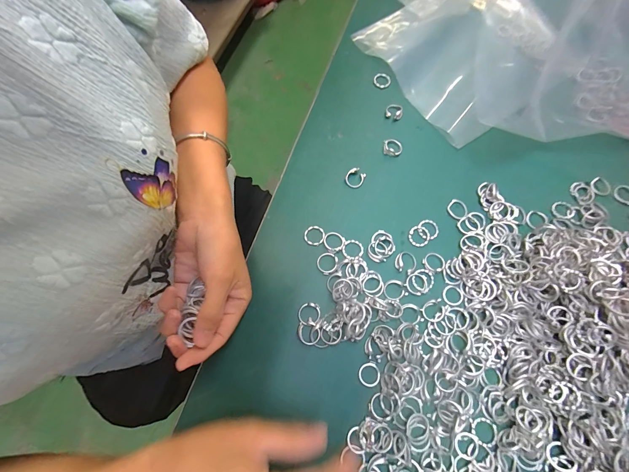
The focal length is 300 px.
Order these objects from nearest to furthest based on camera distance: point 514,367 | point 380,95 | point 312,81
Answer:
1. point 514,367
2. point 380,95
3. point 312,81

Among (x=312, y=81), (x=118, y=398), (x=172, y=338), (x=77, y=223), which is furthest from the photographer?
(x=312, y=81)

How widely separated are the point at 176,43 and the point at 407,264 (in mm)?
314

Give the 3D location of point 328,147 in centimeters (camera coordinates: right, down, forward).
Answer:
(1.6, -10.6, 35.6)

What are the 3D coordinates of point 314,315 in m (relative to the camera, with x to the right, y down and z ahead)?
(0.000, 0.077, 0.289)

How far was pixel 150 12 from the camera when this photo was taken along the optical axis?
0.209 metres

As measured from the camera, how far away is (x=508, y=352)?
27.8 centimetres

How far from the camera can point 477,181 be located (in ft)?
1.129

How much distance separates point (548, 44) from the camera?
1.298 ft

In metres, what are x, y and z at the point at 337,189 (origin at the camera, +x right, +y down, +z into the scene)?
(0.026, -0.053, 0.336)

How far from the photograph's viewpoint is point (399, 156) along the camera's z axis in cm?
35.2

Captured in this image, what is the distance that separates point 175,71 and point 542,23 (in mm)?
497

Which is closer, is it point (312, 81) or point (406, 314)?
point (406, 314)

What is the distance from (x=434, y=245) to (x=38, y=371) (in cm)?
33.8

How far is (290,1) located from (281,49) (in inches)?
9.42

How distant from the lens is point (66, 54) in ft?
0.550

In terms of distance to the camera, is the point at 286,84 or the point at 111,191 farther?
the point at 286,84

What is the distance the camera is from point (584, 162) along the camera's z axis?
35.7 centimetres

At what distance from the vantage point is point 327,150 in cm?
35.4

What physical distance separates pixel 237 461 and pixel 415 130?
1.212 feet

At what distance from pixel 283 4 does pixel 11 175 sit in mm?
1693

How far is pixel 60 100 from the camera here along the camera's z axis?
165mm

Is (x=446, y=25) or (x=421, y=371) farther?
(x=446, y=25)
